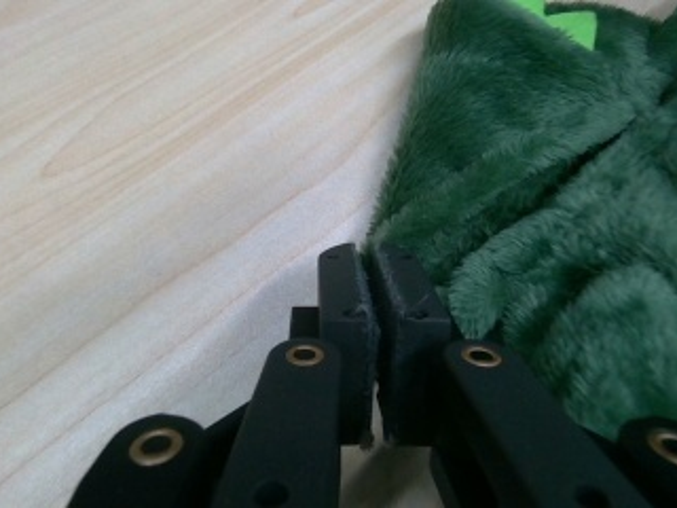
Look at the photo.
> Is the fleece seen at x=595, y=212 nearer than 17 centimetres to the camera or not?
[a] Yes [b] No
a
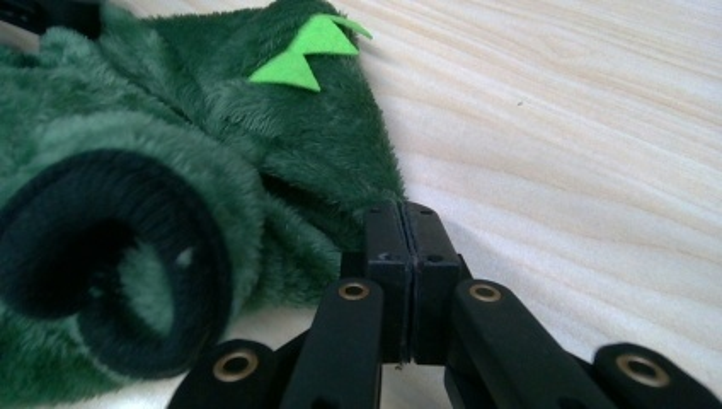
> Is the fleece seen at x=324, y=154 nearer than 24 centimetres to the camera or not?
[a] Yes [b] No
a
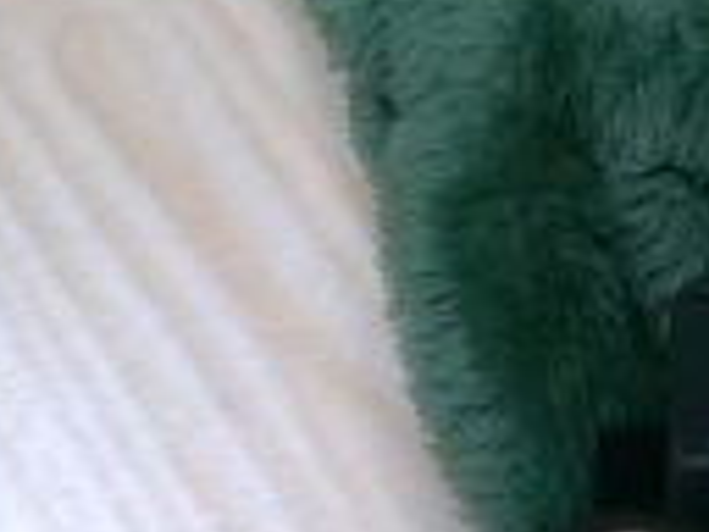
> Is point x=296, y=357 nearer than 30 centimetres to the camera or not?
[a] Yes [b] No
a
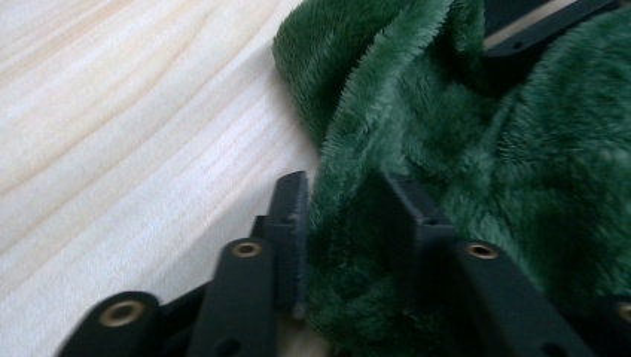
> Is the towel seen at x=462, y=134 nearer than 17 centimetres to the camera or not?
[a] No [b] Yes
b
